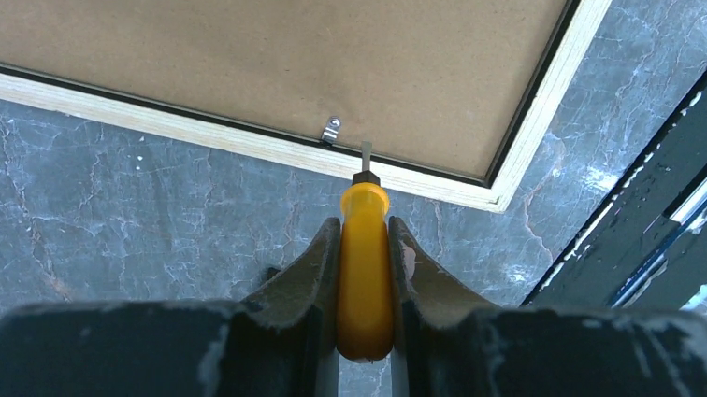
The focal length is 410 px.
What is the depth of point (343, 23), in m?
0.203
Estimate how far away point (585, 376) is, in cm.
3.1
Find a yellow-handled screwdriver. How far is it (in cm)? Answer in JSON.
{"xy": [366, 275], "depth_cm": 11.1}
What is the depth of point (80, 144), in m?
0.242
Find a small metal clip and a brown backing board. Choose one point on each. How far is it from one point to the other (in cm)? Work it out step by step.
Small metal clip: at (333, 125), depth ≈ 22.9 cm
Brown backing board: at (272, 37), depth ≈ 20.5 cm
Offset in the image plane ≈ 5.1 cm
Depth offset = 22.9 - 20.5 = 2.4 cm
Distance = √(offset in the image plane² + depth offset²) = √(5.1² + 2.4²) = 5.6 cm
